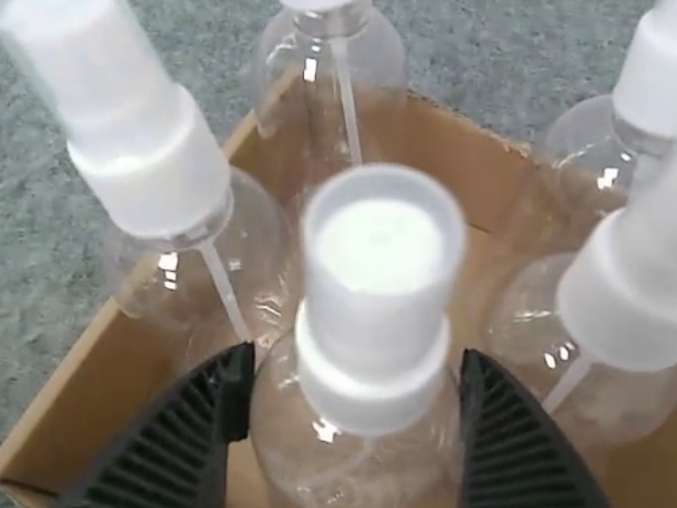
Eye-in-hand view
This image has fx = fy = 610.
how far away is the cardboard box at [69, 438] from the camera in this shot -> 0.196 meters.
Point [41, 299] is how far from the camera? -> 0.282 meters.
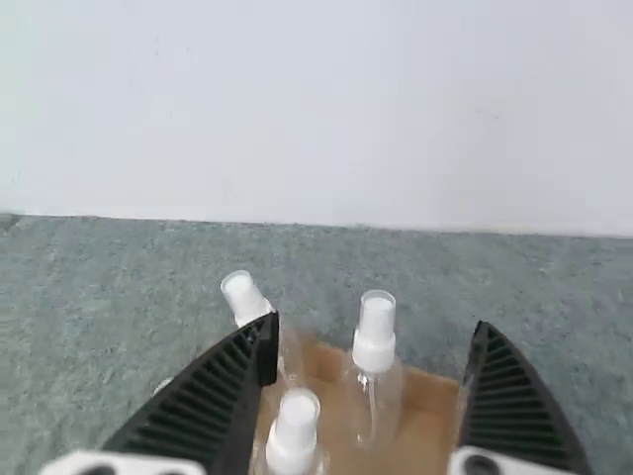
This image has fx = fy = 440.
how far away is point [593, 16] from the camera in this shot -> 0.381 meters.
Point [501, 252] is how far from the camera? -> 0.519 meters.
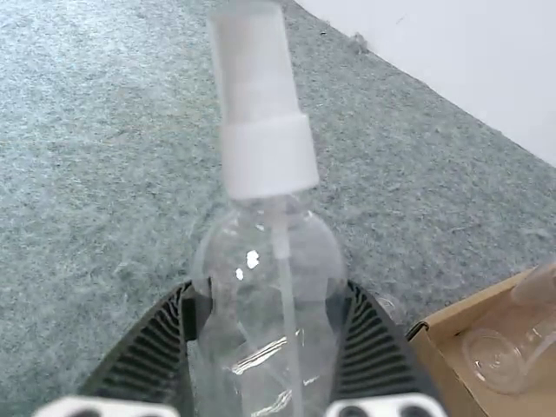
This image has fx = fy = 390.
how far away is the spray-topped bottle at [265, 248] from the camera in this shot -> 0.120 meters.
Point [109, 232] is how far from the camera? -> 0.240 meters.
